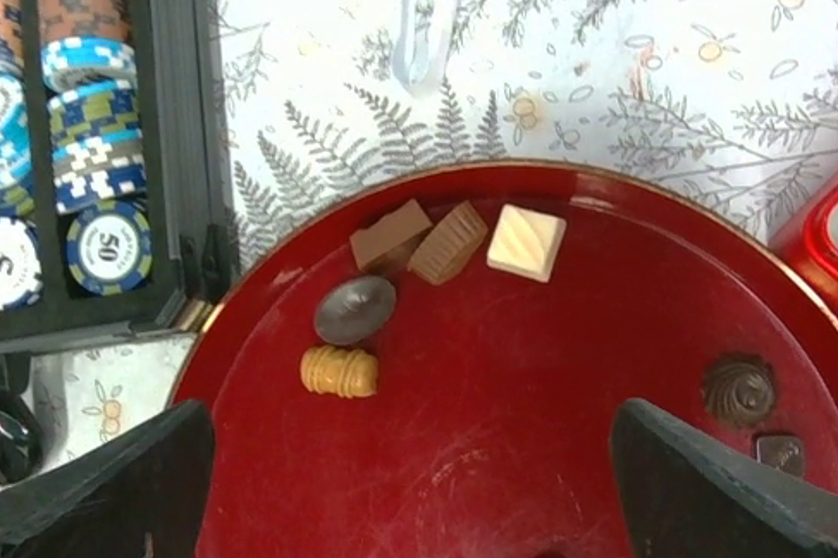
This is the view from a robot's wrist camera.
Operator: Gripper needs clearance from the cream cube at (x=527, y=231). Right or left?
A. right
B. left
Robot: B
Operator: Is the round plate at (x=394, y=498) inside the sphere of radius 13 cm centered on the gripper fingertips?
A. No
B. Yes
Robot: A
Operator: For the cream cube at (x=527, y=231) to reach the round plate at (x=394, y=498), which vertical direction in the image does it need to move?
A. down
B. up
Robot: A
